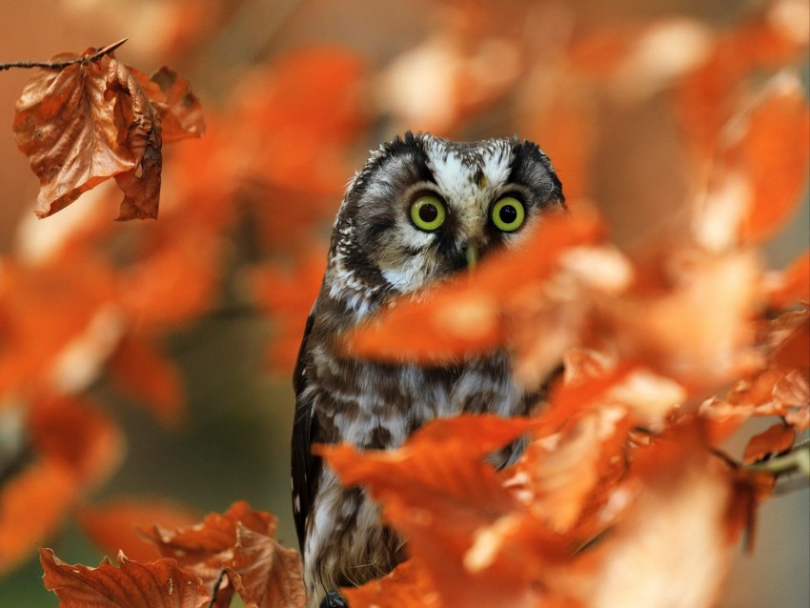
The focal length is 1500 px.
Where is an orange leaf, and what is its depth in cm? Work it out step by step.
Position in the image: (472, 300)
Endpoints: (354, 354), (599, 222)
Span in the image = sqrt((599 - 354)**2 + (354 - 222)**2) = 278 px
True span ~ 8.0 cm
Depth = focal length * true span / span in the image = 1500 * 8.0 / 278 = 43.2 cm
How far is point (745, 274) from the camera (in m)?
0.413
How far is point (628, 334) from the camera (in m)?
0.404
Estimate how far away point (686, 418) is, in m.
0.426
